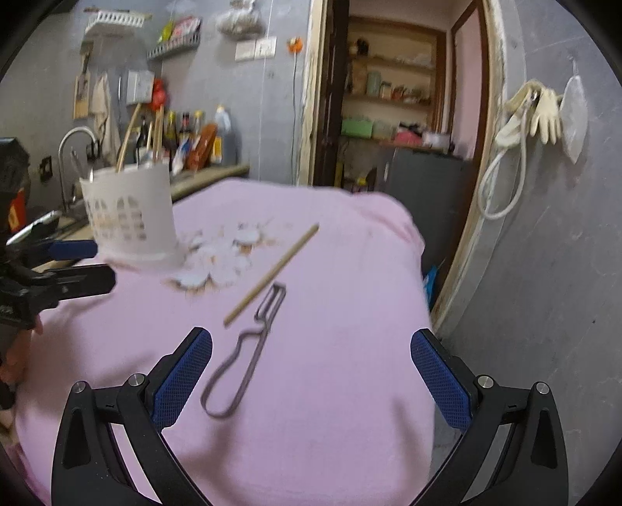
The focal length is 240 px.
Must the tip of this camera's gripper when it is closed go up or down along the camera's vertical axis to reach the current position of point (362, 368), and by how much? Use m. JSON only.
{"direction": "down", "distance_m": 0.047}

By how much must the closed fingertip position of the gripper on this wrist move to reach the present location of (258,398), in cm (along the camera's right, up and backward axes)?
(-3.6, -5.8, -1.2)

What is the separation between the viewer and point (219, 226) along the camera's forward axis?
0.372 metres

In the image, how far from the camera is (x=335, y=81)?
124.4 cm

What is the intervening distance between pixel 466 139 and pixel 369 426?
66.55 inches

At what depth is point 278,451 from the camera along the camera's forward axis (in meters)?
0.110

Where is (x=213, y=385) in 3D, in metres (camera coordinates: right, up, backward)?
(-0.069, -0.090, -0.145)

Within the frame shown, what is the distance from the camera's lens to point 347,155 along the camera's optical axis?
6.572 ft

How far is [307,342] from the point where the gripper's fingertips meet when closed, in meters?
0.068

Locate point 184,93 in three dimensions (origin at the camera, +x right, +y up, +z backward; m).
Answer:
(-0.567, 0.753, -0.781)

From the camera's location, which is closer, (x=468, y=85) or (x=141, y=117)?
(x=141, y=117)

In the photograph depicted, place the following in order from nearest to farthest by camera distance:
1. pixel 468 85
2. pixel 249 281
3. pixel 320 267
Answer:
pixel 249 281 → pixel 320 267 → pixel 468 85

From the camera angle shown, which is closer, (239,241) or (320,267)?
(320,267)

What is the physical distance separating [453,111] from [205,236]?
6.475ft

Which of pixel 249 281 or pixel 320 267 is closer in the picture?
pixel 249 281

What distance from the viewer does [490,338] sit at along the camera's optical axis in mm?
678

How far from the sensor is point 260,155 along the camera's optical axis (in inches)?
34.25

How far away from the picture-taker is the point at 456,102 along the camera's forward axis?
1259 mm

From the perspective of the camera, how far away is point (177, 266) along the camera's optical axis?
0.268 meters

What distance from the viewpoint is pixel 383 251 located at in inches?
12.78

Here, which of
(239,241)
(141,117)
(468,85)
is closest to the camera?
(239,241)

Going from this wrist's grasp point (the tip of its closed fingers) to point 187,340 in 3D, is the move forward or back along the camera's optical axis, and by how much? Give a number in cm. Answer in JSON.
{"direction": "back", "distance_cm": 3.8}

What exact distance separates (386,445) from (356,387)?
0.050 meters

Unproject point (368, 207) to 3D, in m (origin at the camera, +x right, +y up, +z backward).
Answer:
(0.119, 0.104, -0.456)

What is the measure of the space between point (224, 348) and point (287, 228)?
0.790 feet

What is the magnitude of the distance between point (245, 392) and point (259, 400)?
0.012m

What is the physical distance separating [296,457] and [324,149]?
148.4cm
